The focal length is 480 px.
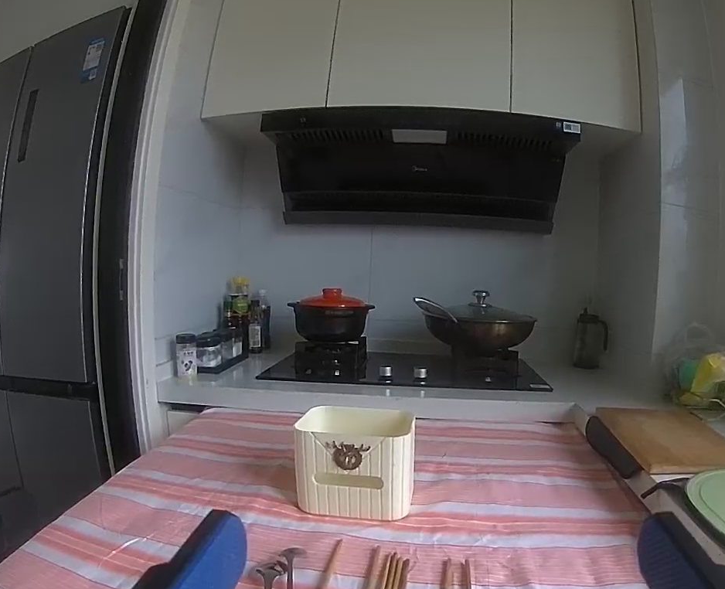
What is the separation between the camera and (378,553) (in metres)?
0.507

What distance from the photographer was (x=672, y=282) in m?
1.023

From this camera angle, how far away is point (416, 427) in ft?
3.245

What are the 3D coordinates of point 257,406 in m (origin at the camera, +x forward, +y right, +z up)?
(1.086, -0.253, -0.258)

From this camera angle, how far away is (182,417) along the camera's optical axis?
1138 millimetres

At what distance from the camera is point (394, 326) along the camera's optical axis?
1630 millimetres

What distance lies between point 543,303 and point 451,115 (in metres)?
0.729

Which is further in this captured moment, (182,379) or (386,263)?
(386,263)

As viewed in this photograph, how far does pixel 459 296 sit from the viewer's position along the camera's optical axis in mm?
1596

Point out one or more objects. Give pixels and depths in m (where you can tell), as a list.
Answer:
- red-lidded pot [331,314]: 1.309 m
- fridge [23,269]
- wok [477,323]: 1.189 m
- cream utensil box [354,464]: 0.599 m
- wooden board [672,438]: 0.665 m

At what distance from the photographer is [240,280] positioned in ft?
5.211

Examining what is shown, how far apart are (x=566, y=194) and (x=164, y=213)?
4.191 ft

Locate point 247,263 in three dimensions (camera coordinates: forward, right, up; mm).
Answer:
(1691, -417, 117)

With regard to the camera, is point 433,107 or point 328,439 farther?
point 433,107

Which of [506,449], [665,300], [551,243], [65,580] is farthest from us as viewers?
[551,243]

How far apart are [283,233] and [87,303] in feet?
2.492

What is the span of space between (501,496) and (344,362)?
0.726 meters

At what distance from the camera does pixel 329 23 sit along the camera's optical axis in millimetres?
1242
